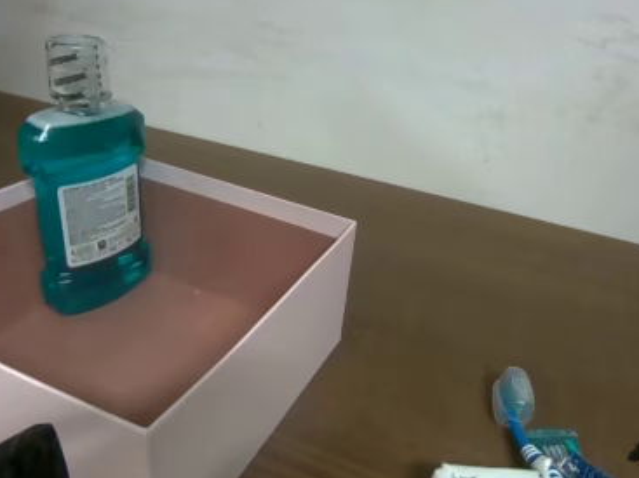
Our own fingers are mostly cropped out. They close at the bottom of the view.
What forward distance along the gripper's axis separates the fingertips from the teal mouthwash bottle seen at (84,136)?
For the fingertips to be even with the teal mouthwash bottle seen at (84,136), the arm must advance 24.9 centimetres.
Work out how far the gripper fingertips are from the blue toothbrush seen at (512,395).
Measured at the fingertips, my distance to the blue toothbrush seen at (512,395) is 26.2 centimetres.
Is the teal mouthwash bottle seen at (84,136) leftwards compared to the claw? True or false?
True
